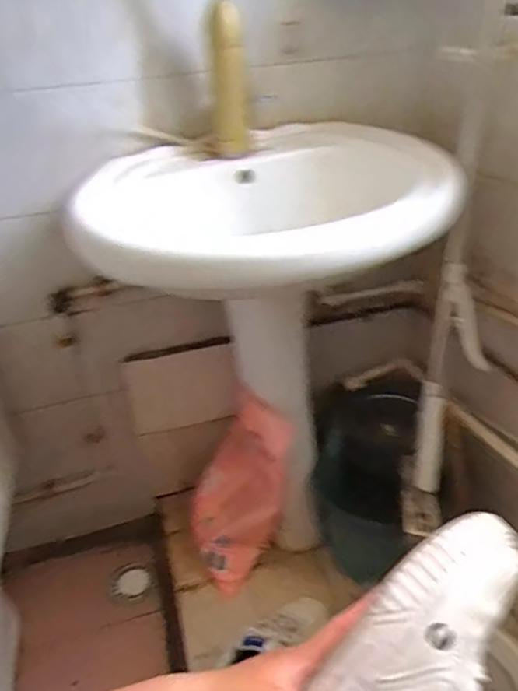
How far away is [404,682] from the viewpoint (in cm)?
33.0

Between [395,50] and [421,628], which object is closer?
[421,628]

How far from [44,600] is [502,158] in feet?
4.03

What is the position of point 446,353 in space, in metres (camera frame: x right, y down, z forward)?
(0.314, 0.014, 0.926)

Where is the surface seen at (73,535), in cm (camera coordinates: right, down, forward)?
(-44.5, 45.6, 132.1)

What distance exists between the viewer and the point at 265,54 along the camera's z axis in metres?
0.90

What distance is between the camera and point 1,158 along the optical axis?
0.90 m

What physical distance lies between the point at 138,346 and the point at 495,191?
0.72 metres

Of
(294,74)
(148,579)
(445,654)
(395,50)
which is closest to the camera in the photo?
(445,654)

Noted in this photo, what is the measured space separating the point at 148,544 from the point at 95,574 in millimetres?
136

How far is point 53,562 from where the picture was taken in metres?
1.26

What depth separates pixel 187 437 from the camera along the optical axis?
1.26m

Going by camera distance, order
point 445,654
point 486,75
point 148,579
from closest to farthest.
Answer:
1. point 445,654
2. point 486,75
3. point 148,579

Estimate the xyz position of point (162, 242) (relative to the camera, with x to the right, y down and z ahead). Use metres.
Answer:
(-0.174, -0.187, 0.999)

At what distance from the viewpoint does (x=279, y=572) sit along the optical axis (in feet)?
3.69

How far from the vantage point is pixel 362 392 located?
131.2cm

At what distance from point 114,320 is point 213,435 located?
36.2 centimetres

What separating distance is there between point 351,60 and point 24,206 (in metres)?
0.68

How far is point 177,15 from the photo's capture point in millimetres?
1032

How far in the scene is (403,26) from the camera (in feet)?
3.46

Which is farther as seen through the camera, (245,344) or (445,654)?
(245,344)

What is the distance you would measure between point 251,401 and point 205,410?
0.671 ft

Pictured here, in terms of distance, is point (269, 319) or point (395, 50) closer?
point (395, 50)
